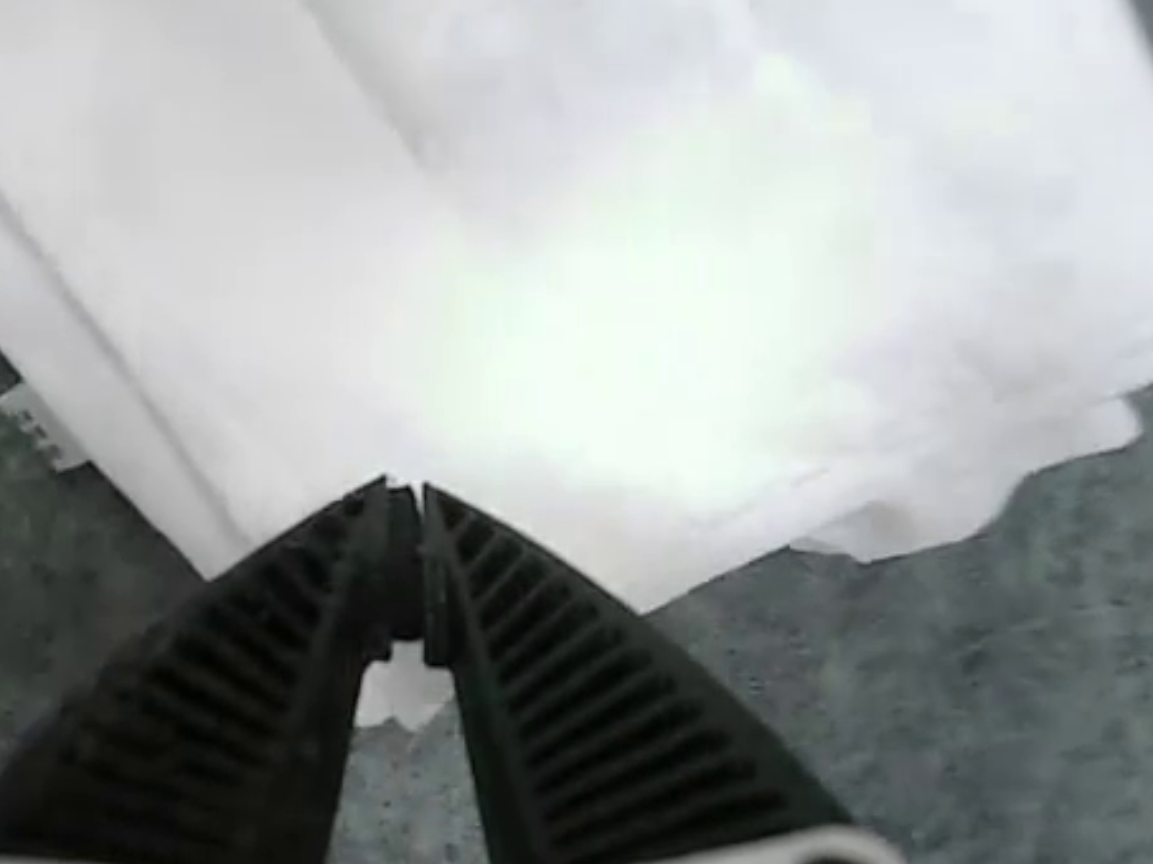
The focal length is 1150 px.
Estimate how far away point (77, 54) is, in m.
0.16
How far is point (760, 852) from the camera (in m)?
0.08
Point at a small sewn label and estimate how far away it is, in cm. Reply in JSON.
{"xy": [24, 405], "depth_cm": 18.2}
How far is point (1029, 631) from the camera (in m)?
0.20
